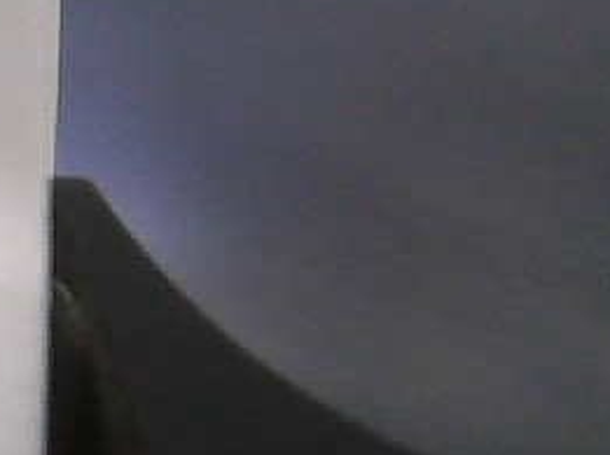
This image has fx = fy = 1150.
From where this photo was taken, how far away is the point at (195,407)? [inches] Depth: 3.1 in.
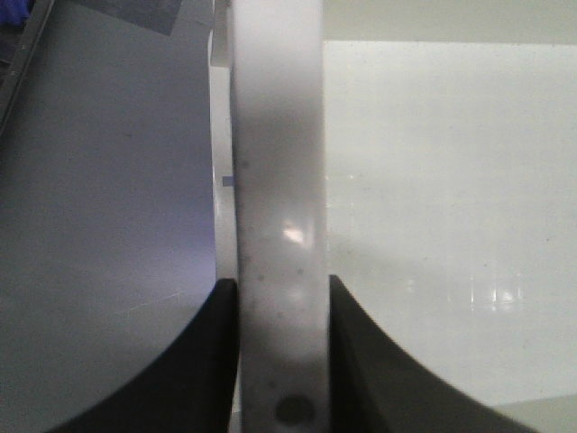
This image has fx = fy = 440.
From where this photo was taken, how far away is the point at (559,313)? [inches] Depth: 12.9 in.
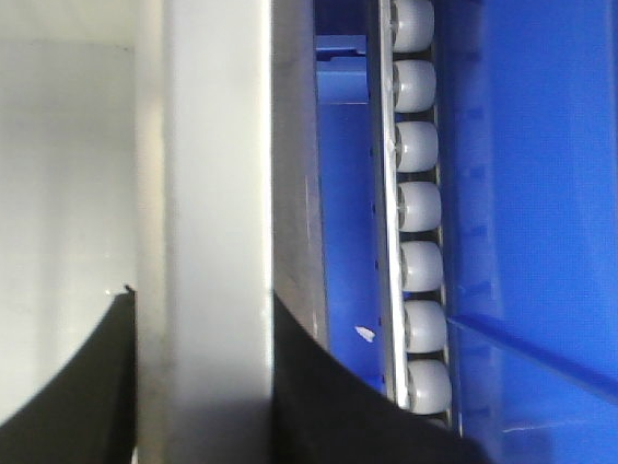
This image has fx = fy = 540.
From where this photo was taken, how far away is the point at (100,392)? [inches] Depth: 3.2 in.
